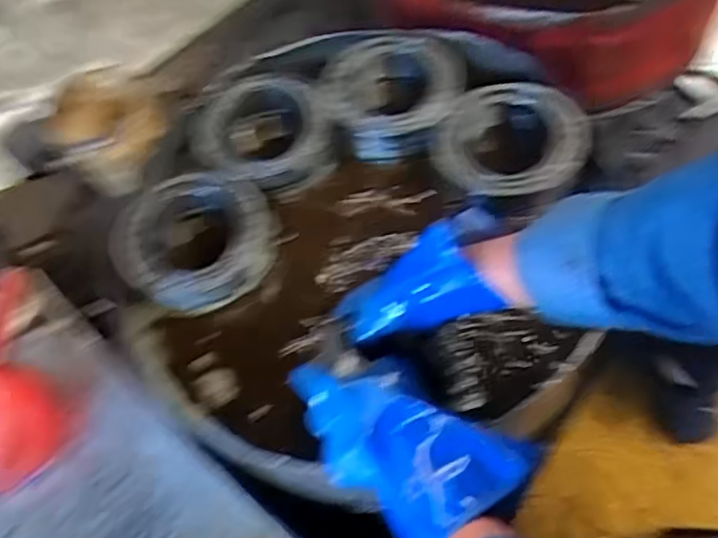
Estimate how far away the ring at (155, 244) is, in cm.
70.6
